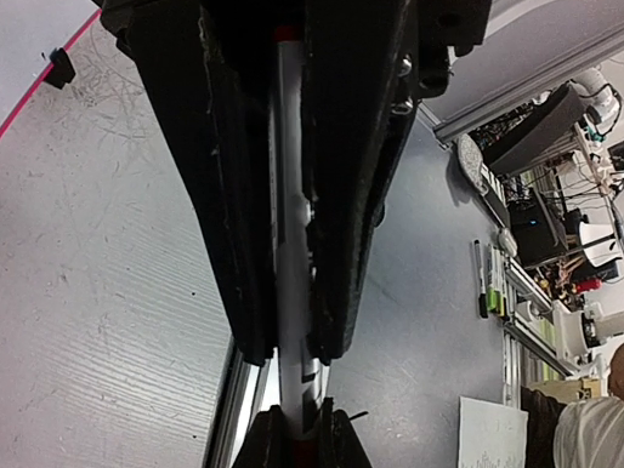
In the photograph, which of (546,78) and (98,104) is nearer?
(98,104)

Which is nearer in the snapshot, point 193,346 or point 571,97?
point 193,346

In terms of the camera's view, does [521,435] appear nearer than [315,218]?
No

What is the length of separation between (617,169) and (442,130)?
2.715 meters

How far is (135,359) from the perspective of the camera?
11.26 inches

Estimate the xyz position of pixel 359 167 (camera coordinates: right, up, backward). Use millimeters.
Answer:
(8, 12, -72)

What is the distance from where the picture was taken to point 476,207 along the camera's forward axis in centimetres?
78.6

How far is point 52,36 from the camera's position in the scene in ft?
0.865

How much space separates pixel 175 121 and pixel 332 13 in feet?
0.120

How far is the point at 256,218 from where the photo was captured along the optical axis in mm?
84

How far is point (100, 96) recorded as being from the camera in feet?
1.082

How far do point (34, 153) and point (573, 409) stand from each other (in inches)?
44.38

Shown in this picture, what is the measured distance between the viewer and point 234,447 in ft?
0.998

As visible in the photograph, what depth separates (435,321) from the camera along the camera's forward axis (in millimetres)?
559

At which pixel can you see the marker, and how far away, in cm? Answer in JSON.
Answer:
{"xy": [291, 186], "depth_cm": 8.3}

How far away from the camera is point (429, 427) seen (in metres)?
0.481

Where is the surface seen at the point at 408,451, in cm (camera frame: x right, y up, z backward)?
(11.5, -26.1, -44.0)

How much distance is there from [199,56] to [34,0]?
0.283 meters
